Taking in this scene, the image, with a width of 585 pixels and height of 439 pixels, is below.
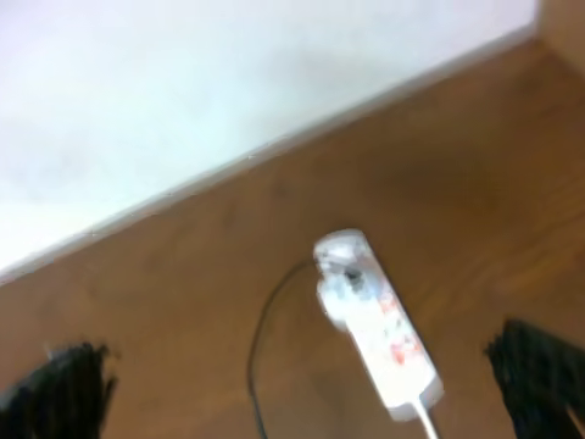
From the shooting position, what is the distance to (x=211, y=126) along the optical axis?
0.575 m

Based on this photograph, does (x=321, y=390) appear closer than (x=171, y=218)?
Yes

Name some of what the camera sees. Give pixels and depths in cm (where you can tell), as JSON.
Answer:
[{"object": "cable", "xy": [250, 367]}, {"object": "socket", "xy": [379, 323], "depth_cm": 46.6}]

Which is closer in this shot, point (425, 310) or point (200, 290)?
point (425, 310)

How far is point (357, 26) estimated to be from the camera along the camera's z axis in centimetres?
52.5

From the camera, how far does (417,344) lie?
0.449 meters

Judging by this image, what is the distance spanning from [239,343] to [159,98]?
33.6 centimetres

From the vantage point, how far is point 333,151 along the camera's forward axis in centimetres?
62.2

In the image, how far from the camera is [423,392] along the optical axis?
432 mm

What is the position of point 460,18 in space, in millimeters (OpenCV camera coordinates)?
(242, -291, 574)

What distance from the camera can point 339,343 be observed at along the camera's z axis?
0.485 metres

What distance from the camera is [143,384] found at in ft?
1.718

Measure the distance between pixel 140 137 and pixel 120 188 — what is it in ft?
0.356

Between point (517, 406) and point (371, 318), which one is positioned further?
point (371, 318)

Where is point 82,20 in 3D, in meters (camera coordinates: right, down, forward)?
(-0.218, -0.207, 0.401)

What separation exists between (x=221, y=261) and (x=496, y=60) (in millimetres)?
530

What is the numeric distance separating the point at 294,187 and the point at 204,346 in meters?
0.263

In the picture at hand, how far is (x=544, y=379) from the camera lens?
0.225 ft
